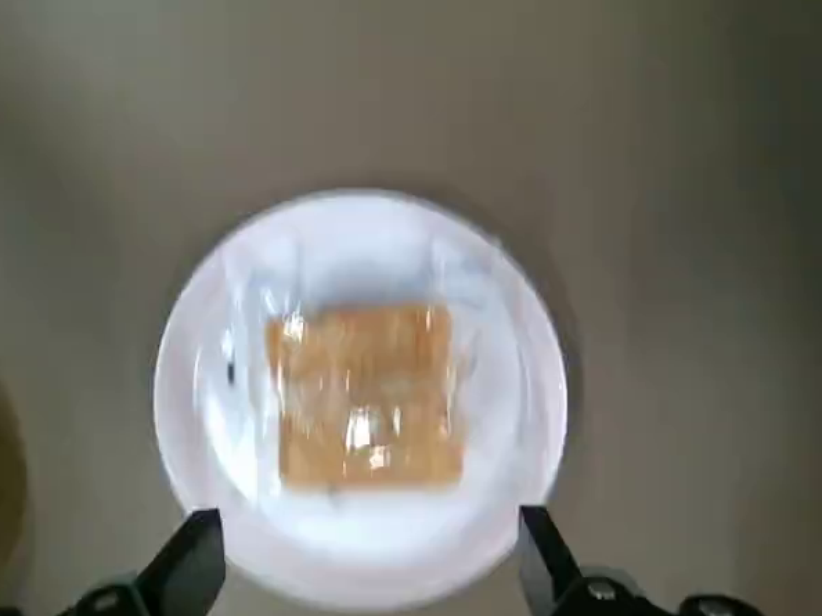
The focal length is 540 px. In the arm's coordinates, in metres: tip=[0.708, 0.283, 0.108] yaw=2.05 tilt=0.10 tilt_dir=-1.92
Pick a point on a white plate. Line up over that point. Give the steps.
White plate: pixel (361, 541)
Spot straight below the gripper: (394, 453)
Error right in the picture ~ -0.020 m
Error up in the picture ~ -0.053 m
Picture right, in the arm's axes = (cos(yaw), sin(yaw)) = (cos(2.05), sin(2.05)) = (-0.461, 0.887)
Picture up, in the arm's axes = (-sin(yaw), cos(yaw)) = (-0.887, -0.461)
Move = error right * picture right + error up * picture up = -0.020 * (-0.461, 0.887) + (-0.053) * (-0.887, -0.461) = (0.056, 0.007) m
Target = tip + move = (0.708, 0.283) + (0.056, 0.007) = (0.764, 0.290) m
Length of the move = sqrt(0.056**2 + 0.007**2) = 0.056 m
Lined up before the move (within 0.02 m)? 0.056 >= 0.02, so no
